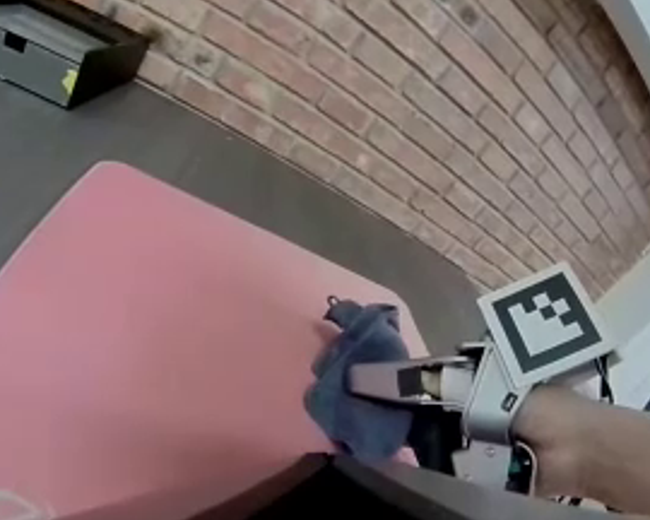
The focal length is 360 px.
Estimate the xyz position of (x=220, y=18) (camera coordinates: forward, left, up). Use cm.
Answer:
(56.4, 18.2, 42.7)

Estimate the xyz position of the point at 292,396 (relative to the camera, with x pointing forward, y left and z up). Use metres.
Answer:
(0.275, 0.026, -0.108)

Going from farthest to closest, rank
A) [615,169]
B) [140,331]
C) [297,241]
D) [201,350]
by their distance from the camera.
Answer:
[615,169] → [297,241] → [201,350] → [140,331]

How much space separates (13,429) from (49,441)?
20 millimetres

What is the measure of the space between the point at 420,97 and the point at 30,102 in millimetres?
657

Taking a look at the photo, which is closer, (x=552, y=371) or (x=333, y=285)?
(x=552, y=371)

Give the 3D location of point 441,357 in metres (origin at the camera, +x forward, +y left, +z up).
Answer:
(0.237, -0.080, -0.067)

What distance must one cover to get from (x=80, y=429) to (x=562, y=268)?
0.979 feet

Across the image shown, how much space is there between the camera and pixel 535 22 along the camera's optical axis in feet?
2.034

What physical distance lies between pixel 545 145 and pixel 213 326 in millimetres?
862

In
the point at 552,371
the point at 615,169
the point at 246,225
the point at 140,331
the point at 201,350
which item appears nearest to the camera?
the point at 552,371

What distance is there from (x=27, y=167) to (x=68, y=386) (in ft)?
0.749

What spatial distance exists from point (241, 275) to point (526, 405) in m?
0.271

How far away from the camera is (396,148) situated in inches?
29.40

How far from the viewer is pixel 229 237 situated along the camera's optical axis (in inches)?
15.45

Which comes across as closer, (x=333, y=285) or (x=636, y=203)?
(x=333, y=285)

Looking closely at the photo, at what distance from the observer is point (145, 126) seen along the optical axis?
47.9 cm

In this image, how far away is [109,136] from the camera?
40.2 centimetres

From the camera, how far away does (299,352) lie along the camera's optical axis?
32.0 centimetres

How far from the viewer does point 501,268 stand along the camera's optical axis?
0.979m

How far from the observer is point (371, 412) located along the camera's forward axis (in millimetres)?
267

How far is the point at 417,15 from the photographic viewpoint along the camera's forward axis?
602mm

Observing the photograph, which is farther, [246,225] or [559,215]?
[559,215]
